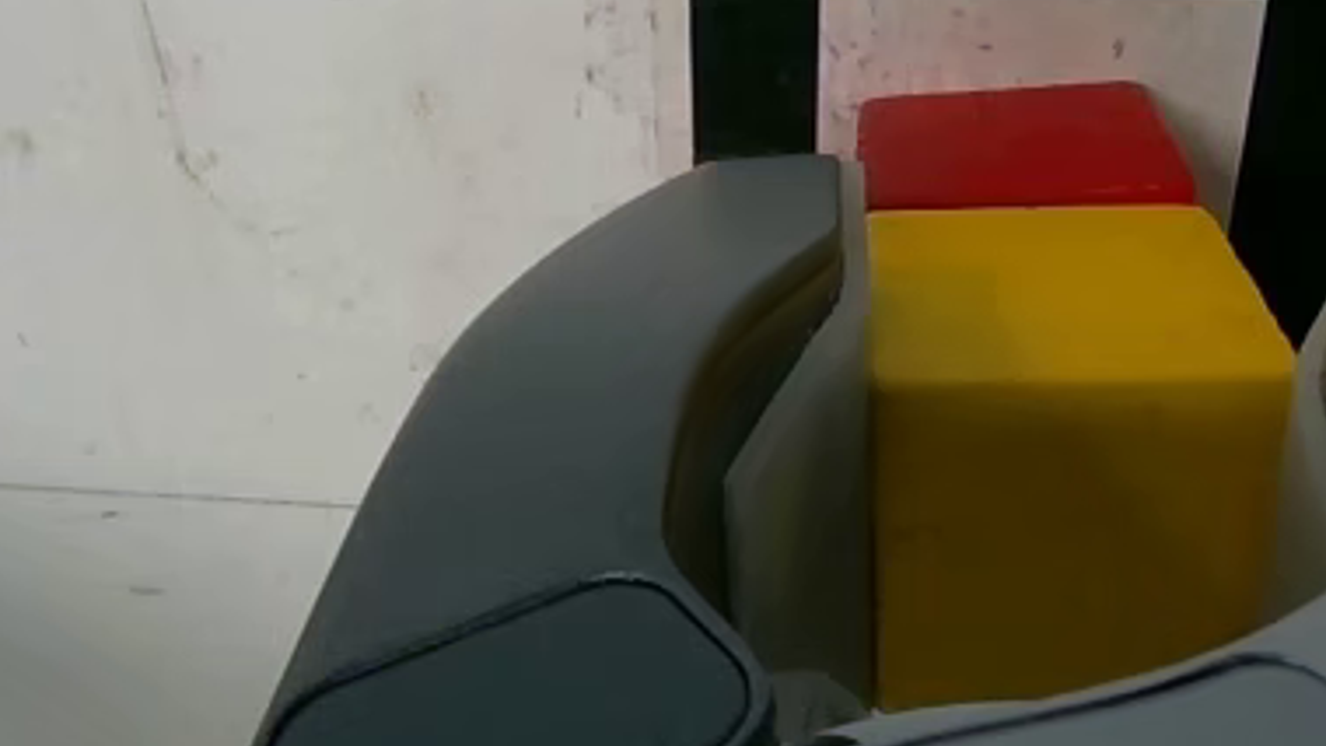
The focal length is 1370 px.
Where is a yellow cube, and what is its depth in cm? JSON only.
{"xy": [1065, 446], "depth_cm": 11.4}
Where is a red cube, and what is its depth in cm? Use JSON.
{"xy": [1026, 145], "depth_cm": 16.7}
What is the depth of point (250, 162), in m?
0.201
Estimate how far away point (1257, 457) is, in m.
0.113
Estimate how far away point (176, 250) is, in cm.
20.9
